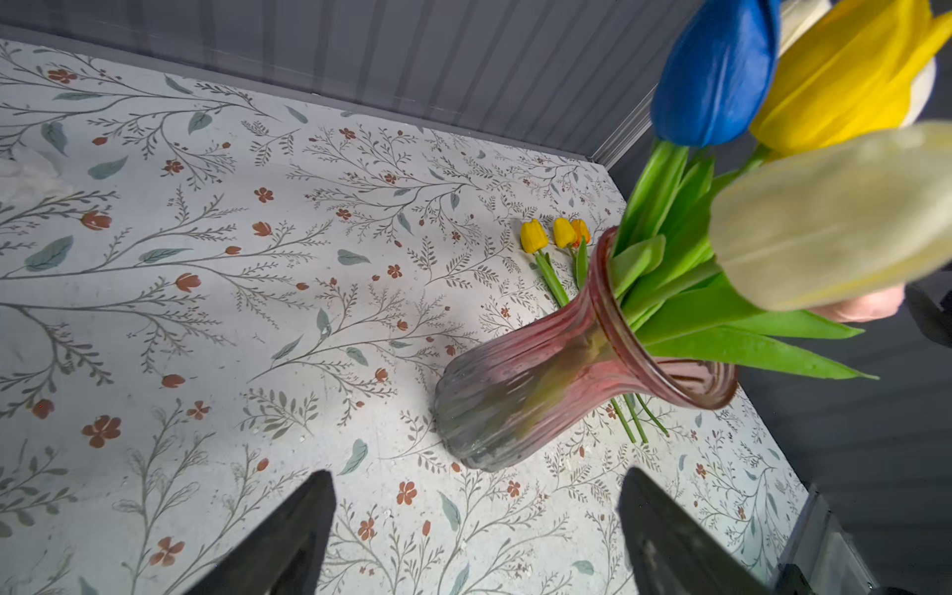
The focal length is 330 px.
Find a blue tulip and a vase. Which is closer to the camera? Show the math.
Blue tulip: at (712, 89), depth ~ 10.1 cm
Vase: at (523, 385), depth ~ 22.6 cm
Compare the depths: 10.1 < 22.6
Closer to the camera: blue tulip
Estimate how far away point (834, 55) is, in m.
0.097
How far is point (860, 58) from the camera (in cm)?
9.3
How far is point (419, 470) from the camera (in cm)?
28.3
